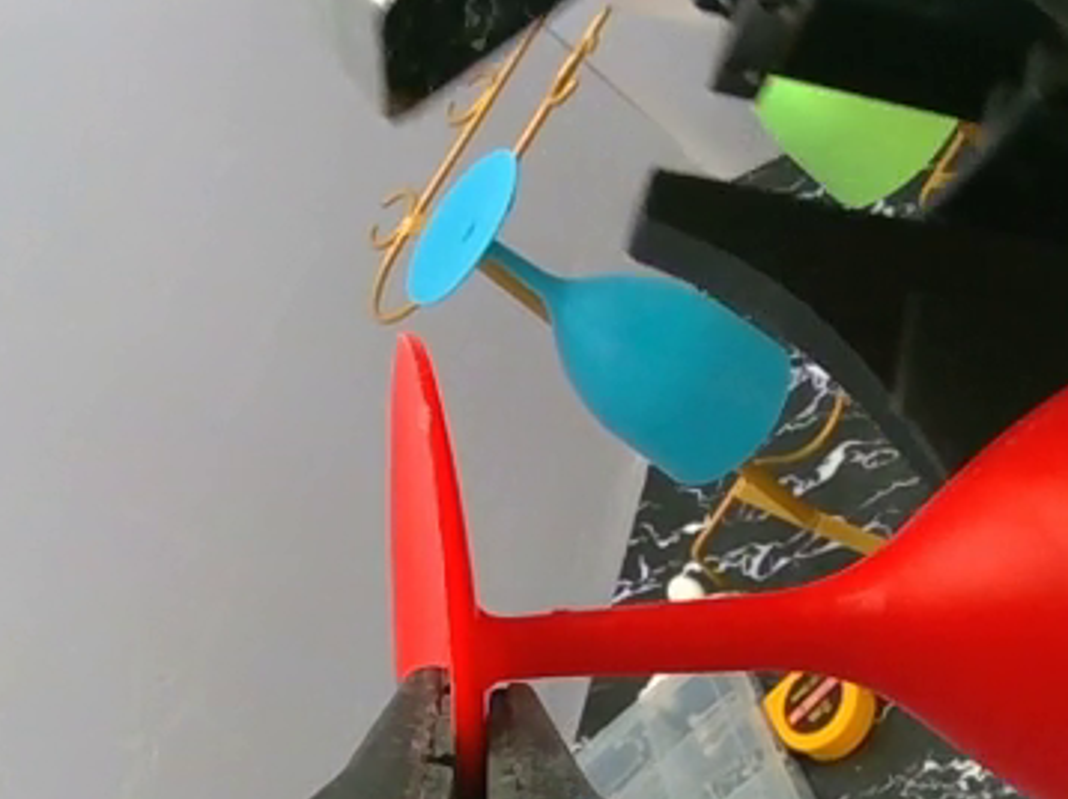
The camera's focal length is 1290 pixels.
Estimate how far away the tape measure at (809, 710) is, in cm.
74.7
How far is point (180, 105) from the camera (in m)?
0.780
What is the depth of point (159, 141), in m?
0.769
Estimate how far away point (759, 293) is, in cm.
22.2
